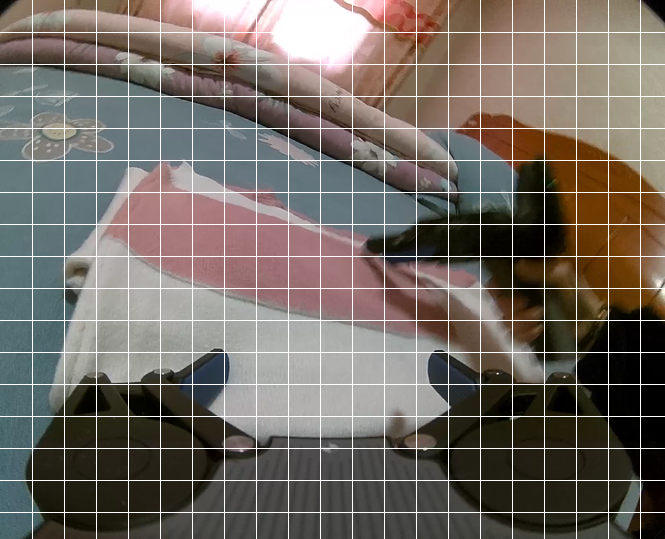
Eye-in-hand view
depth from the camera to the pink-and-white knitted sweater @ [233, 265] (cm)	19.9
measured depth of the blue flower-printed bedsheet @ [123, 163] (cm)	26.2
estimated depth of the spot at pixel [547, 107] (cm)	112.6
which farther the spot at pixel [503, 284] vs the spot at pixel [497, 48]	spot at pixel [497, 48]
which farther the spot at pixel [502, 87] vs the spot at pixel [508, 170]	spot at pixel [502, 87]
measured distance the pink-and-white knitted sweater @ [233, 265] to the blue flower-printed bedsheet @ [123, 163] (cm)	20.6
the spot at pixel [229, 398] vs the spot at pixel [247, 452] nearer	spot at pixel [247, 452]
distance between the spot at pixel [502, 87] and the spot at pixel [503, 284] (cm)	192.4
